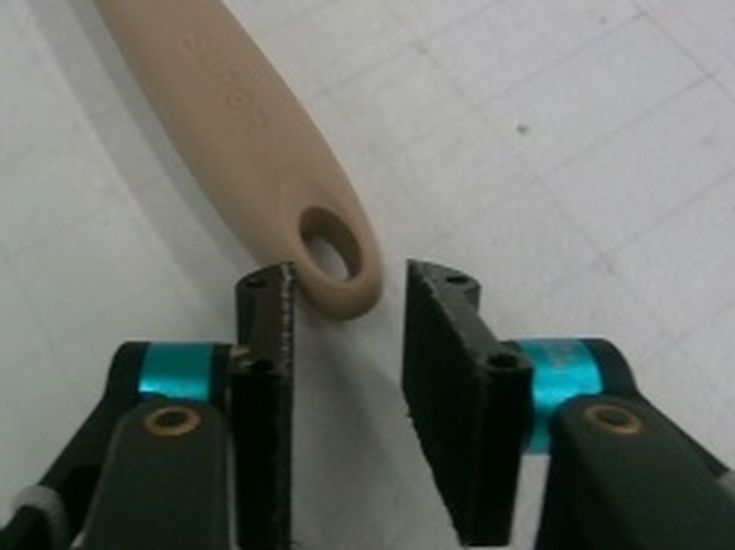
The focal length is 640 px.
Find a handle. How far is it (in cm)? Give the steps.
Location: (248, 139)
Endpoints: (180, 151), (282, 80)
Apparent span = √((282 − 180)² + (151 − 80)²) = 124 px
Real span ≈ 2.0 cm
Distance = focal length × real span ÷ apparent span = 640 × 2.0 ÷ 124 = 10.3 cm
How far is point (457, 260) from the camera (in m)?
0.119
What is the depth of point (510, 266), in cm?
11.8
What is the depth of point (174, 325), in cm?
11.4
